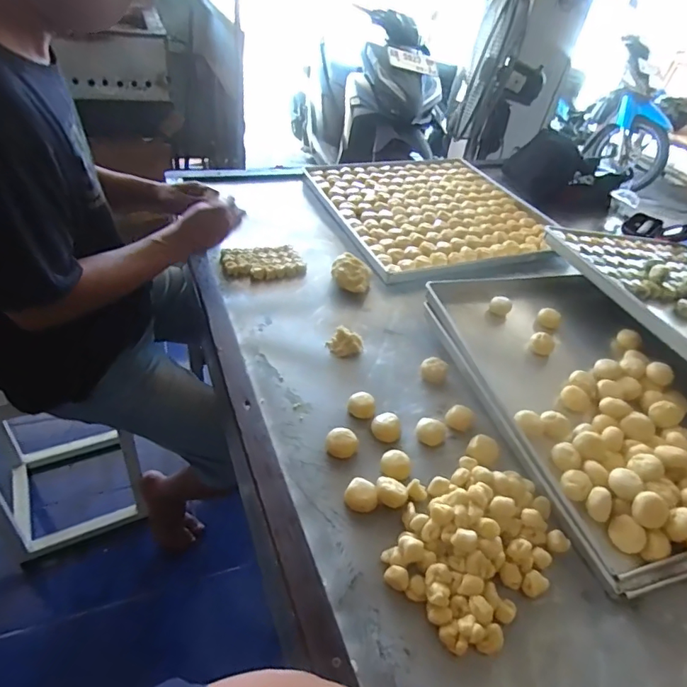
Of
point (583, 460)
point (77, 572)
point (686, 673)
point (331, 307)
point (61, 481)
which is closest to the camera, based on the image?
point (686, 673)

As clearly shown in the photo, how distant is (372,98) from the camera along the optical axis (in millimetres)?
2249

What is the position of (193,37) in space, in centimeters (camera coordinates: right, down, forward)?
(-75.2, -153.5, 246.1)

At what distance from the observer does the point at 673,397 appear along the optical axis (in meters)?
0.74

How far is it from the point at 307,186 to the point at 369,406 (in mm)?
678

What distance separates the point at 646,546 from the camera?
560 mm

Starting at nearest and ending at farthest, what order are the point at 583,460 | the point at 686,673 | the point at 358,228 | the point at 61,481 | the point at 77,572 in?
1. the point at 686,673
2. the point at 583,460
3. the point at 358,228
4. the point at 77,572
5. the point at 61,481

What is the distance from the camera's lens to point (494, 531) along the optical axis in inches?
20.93

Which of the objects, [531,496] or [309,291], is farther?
[309,291]

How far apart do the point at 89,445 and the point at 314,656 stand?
1129 millimetres

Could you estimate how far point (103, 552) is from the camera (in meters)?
1.17

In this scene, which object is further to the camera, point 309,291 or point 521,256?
point 521,256

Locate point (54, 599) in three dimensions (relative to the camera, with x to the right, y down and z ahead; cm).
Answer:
(-65.9, 58.3, 111.6)

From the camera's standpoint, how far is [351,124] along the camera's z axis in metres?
2.36

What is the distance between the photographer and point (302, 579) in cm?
49.2

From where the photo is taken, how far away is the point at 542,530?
0.57 m

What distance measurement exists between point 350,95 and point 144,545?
211.2cm

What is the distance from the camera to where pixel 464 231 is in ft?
3.58

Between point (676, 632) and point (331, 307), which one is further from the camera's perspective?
point (331, 307)

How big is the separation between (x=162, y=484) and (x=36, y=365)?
49.7cm

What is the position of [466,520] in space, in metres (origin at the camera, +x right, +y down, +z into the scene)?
(0.136, 0.197, 0.543)

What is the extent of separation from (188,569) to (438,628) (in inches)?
34.43

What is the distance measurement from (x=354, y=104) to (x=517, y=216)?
149.0 cm
